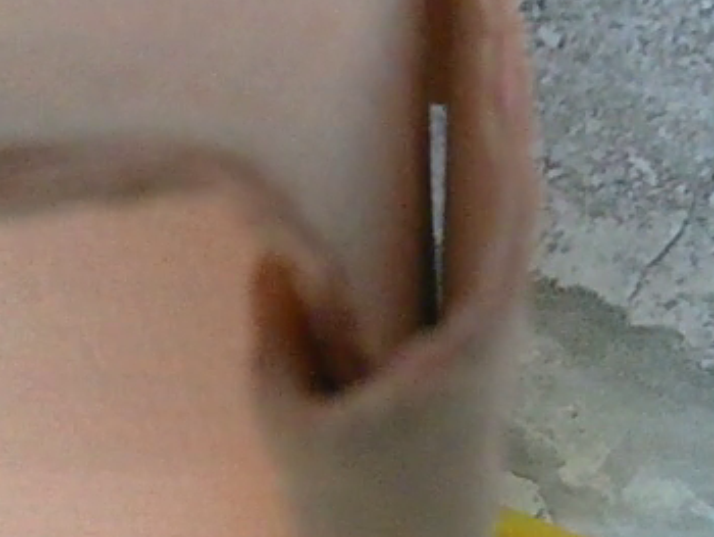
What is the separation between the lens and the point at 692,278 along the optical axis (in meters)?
0.08

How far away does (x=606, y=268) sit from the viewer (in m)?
0.08

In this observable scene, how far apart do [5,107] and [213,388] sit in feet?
0.12

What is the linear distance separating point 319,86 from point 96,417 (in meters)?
0.05

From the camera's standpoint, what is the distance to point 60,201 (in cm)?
7.6

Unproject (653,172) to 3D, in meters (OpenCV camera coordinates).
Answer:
(0.030, -0.010, 0.078)

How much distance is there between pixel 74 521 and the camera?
0.10m

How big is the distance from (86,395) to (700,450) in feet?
0.23

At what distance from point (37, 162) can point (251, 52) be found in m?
0.02

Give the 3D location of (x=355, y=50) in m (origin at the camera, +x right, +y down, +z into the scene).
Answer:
(0.000, -0.018, 0.064)

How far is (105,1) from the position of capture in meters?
0.07

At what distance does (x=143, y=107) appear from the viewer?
6.4 centimetres

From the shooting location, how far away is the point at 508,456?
9.4cm

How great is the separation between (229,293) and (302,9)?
0.03 meters

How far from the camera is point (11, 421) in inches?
3.61

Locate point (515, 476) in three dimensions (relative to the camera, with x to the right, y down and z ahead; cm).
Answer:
(1.9, 2.5, 9.6)

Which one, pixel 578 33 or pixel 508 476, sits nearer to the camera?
pixel 578 33

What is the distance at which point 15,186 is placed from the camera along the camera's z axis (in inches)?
2.96

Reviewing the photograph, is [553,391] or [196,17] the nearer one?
[196,17]

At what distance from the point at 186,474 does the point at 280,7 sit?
0.06 m
